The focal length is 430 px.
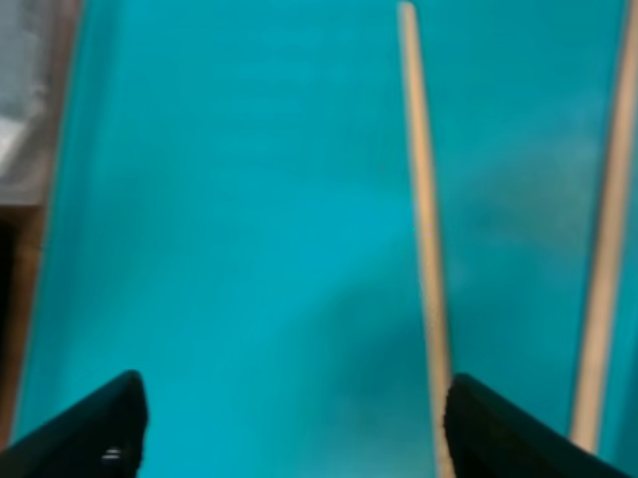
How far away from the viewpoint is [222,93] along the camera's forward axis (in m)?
0.224

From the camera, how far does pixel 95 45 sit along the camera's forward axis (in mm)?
246

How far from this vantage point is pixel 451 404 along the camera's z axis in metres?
0.094

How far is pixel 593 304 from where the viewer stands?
156mm

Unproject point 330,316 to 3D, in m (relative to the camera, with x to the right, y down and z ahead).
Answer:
(0.005, 0.035, 0.193)

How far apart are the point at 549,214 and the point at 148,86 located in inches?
8.51

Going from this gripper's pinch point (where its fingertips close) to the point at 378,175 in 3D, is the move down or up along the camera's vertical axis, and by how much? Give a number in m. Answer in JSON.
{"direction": "up", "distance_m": 0.062}

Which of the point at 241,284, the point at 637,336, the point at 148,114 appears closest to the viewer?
the point at 637,336

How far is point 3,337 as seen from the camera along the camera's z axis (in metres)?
0.277

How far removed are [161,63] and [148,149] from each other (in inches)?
1.99

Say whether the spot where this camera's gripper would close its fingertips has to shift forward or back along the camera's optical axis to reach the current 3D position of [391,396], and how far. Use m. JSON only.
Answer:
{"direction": "forward", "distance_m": 0.086}

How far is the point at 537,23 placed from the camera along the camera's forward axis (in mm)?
170

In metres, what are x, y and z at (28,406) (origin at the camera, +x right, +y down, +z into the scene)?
(-0.174, 0.101, 0.247)

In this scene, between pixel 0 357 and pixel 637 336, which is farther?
pixel 0 357

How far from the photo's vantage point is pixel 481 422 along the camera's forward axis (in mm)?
79

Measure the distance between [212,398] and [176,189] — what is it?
0.111m

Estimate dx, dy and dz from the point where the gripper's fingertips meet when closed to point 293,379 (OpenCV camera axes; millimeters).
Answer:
(-6, 30, 103)

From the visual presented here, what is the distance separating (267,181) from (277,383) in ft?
0.315

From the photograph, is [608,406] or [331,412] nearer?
[608,406]

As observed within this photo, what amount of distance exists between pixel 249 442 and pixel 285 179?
0.416 feet

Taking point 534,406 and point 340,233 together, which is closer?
point 534,406

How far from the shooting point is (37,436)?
0.206 ft

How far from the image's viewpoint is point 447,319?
0.174 meters

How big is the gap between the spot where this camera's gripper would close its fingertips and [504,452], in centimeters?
4.3

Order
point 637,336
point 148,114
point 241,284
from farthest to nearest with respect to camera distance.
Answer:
point 148,114 → point 241,284 → point 637,336

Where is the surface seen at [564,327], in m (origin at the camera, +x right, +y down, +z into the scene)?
(0.088, 0.032, 0.160)

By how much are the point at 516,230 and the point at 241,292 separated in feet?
0.409
